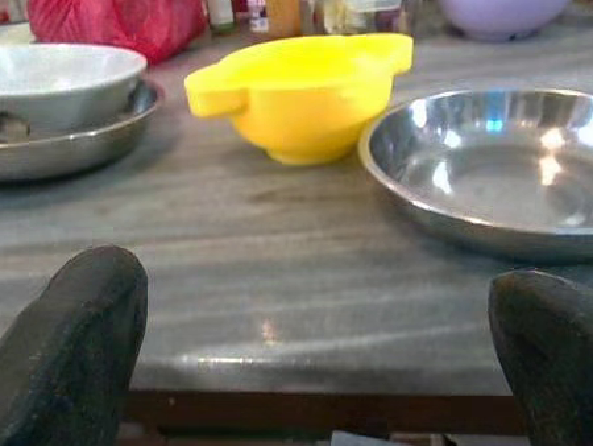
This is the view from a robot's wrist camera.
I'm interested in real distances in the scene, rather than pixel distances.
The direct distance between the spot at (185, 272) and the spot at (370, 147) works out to 4.5 inches.
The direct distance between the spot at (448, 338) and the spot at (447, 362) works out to 0.5 inches.
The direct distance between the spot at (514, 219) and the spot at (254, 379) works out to 5.9 inches.
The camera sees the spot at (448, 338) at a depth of 7.9 inches.
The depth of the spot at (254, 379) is 7.8 inches.
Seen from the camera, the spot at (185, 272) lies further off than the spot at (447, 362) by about 2.2 inches.
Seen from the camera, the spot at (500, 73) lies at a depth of 17.5 inches.
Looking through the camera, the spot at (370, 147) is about 11.0 inches away.
